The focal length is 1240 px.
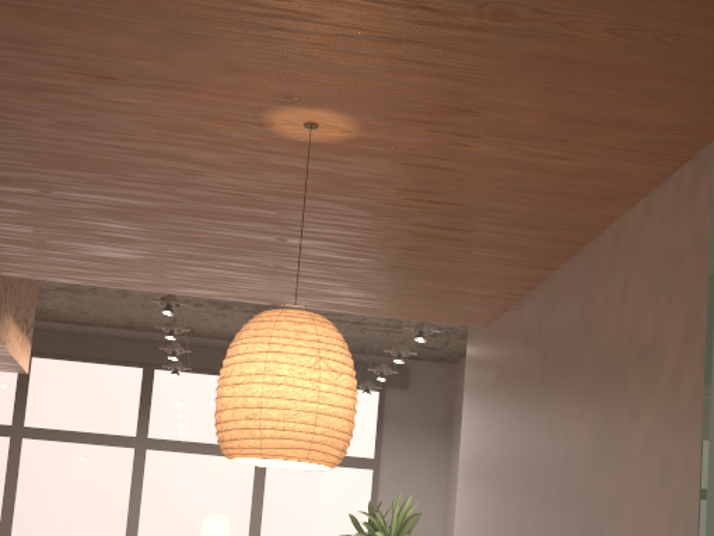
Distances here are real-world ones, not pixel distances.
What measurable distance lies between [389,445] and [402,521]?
1.77 m

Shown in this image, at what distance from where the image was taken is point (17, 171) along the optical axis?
4513 mm

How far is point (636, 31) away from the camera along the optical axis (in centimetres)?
302

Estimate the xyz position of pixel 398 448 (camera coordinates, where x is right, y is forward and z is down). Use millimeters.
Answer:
(360, 10676, 1573)

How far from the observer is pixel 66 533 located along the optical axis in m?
10.2

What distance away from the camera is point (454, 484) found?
33.8ft

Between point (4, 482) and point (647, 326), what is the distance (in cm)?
746

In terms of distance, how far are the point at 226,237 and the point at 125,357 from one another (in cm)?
564

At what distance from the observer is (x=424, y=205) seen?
4480 mm

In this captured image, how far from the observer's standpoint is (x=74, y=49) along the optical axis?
3.42 meters

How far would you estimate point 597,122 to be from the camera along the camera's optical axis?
11.8ft

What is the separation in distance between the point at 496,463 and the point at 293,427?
263 cm

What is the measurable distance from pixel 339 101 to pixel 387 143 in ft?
1.12

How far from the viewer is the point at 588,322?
464cm

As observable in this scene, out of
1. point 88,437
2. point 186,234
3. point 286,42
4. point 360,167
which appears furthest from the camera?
point 88,437

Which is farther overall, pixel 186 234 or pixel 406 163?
pixel 186 234

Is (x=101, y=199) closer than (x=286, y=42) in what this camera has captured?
No

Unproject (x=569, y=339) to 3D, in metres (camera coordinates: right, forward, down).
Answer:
(0.84, 4.87, 0.28)

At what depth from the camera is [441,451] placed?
10.7 metres

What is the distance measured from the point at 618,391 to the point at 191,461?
675cm

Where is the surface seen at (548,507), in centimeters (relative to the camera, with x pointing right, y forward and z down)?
(77, 487, 96)

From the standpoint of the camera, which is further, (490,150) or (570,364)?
(570,364)

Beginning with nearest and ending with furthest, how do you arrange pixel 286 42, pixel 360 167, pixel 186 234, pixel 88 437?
pixel 286 42 < pixel 360 167 < pixel 186 234 < pixel 88 437
